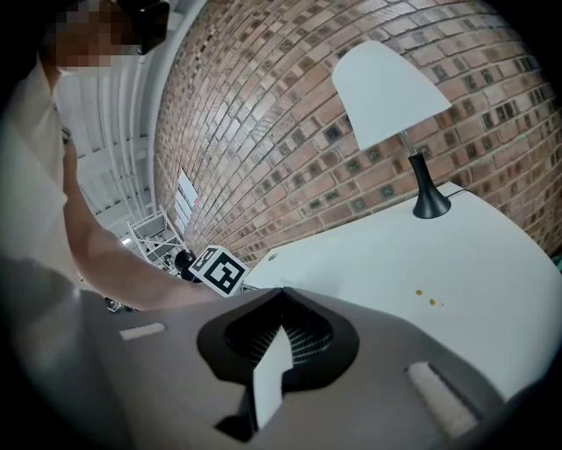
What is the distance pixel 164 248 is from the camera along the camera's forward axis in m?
1.712

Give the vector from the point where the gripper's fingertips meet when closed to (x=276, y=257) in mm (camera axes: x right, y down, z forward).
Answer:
(-21, 104, 472)

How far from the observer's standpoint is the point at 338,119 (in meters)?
0.317

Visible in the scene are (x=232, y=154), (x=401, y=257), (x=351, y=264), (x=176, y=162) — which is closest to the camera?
(x=401, y=257)

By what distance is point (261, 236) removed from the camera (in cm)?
75.2

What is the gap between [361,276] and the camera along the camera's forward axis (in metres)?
0.219

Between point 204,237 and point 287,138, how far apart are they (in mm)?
1250

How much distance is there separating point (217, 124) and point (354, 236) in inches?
30.68

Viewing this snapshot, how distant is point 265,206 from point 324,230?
29.4 centimetres

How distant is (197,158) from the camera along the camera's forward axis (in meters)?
0.731

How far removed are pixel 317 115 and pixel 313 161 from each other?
0.150m

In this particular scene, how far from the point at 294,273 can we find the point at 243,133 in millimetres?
587

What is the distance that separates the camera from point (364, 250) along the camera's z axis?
10.79 inches

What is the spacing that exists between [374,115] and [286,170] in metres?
0.359

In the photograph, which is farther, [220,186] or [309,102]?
[220,186]

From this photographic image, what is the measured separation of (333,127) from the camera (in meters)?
0.336

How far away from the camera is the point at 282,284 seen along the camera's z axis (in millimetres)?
362

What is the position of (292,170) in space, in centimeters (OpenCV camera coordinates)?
(3.9, -19.6, 47.5)

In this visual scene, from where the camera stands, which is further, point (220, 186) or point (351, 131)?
point (220, 186)

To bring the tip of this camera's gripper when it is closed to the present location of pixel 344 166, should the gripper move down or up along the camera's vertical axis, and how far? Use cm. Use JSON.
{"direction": "up", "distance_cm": 23.3}

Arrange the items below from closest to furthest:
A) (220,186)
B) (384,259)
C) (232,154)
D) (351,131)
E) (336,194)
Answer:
(384,259) → (351,131) → (336,194) → (232,154) → (220,186)

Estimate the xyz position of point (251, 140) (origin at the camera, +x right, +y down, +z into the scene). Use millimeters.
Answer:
(-129, -348, 493)

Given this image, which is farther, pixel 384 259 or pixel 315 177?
pixel 315 177

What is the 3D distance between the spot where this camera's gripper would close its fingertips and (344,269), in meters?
0.221

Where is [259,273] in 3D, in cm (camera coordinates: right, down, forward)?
(-9.5, 21.2, 52.5)

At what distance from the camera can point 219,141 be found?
577 mm

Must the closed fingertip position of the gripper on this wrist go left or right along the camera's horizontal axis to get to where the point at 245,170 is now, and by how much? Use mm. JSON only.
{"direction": "left", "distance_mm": 166}
